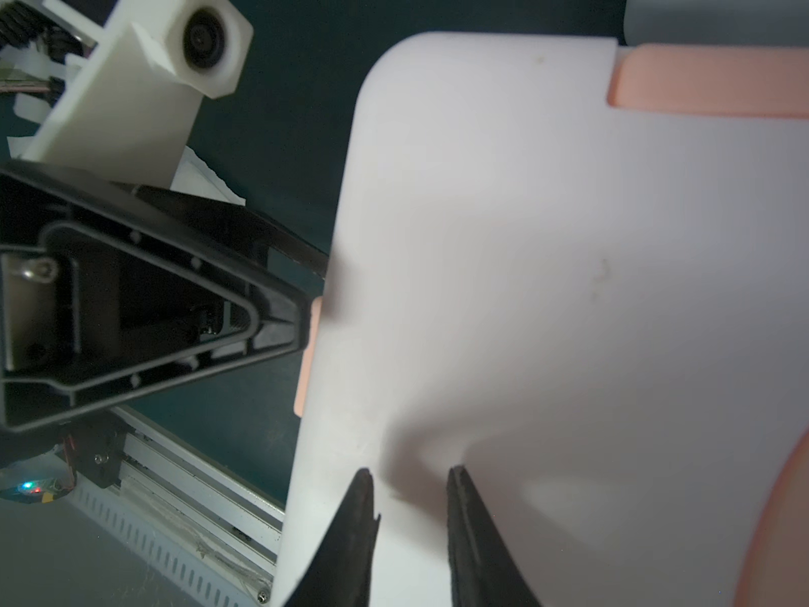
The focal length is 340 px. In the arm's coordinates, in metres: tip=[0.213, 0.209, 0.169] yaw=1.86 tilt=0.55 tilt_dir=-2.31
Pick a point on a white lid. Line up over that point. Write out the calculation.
White lid: pixel (591, 262)
Where the gripper would land: (406, 485)
Gap right in the image ≈ 0.047 m
Gap up in the image ≈ 0.059 m
Image right, in the arm's axes = (cos(yaw), sin(yaw)) = (cos(1.86), sin(1.86)) = (-0.285, 0.958)
Image up, in the arm's axes = (-sin(yaw), cos(yaw)) = (-0.958, -0.285)
Move = gap right * image right + gap up * image up = 0.047 * (-0.285, 0.958) + 0.059 * (-0.958, -0.285) = (-0.070, 0.028) m
Target = tip + move = (0.213, 0.209) + (-0.070, 0.028) = (0.143, 0.237) m
Distance to move = sqrt((-0.070)^2 + 0.028^2) = 0.075 m
Lined up already (within 0.02 m)? 0.075 >= 0.02, so no
